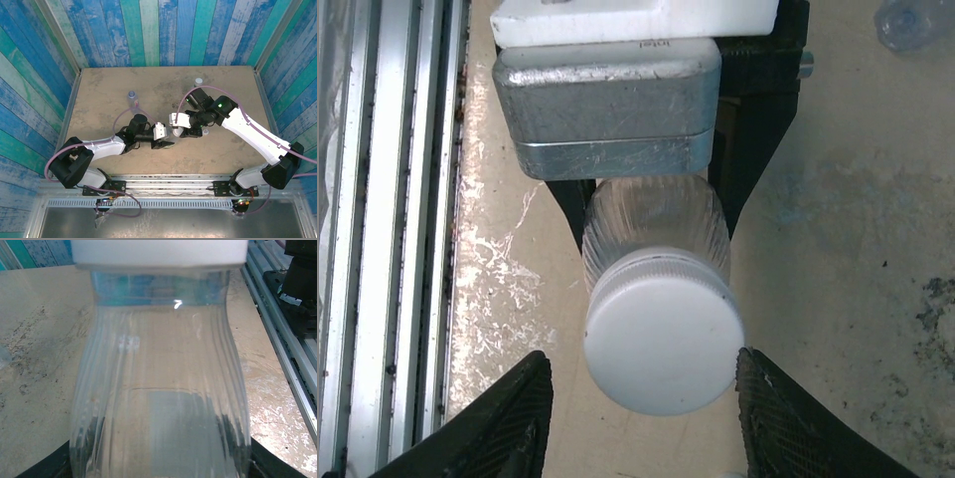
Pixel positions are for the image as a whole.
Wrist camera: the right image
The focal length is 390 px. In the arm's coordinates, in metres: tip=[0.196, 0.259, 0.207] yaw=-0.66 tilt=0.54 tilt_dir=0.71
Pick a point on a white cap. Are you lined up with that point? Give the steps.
White cap: pixel (662, 344)
Where the gripper would land: (643, 369)
Error right in the picture ≈ 0.004 m
Error up in the picture ≈ 0.007 m
Picture right, in the arm's axes = (cos(yaw), sin(yaw)) = (cos(-0.66), sin(-0.66)) = (0.790, -0.613)
Picture up, in the arm's axes = (-sin(yaw), cos(yaw)) = (0.613, 0.790)
Move = error right × picture right + error up × picture up = 0.004 × (0.790, -0.613) + 0.007 × (0.613, 0.790) = (0.007, 0.003) m
Target = tip + move = (0.196, 0.259) + (0.007, 0.003) = (0.203, 0.262) m
Distance to move = √(0.007² + 0.003²) = 0.008 m
Lined up (within 0.02 m)? 0.008 < 0.02, so yes
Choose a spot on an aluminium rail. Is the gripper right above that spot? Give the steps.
Aluminium rail: pixel (378, 239)
Where the gripper would land: (643, 369)
Error right in the picture ≈ -0.174 m
Error up in the picture ≈ 0.041 m
Picture right, in the arm's axes = (cos(yaw), sin(yaw)) = (cos(-0.66), sin(-0.66)) = (0.790, -0.613)
Picture up, in the arm's axes = (-sin(yaw), cos(yaw)) = (0.613, 0.790)
Move = error right × picture right + error up × picture up = -0.174 × (0.790, -0.613) + 0.041 × (0.613, 0.790) = (-0.112, 0.139) m
Target = tip + move = (0.196, 0.259) + (-0.112, 0.139) = (0.084, 0.398) m
Distance to move = √((-0.112)² + 0.139²) = 0.179 m
Lined up (within 0.02 m)? 0.179 ≥ 0.02, so no
